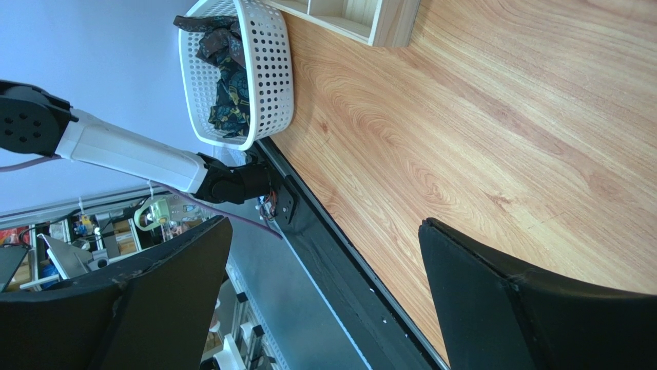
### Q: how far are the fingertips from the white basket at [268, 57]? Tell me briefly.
I'd put it at 38.7 cm.

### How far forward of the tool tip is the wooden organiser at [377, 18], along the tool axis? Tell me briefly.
21.9 cm or so.

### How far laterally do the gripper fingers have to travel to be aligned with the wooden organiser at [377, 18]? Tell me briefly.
It comes to 4.8 cm right.

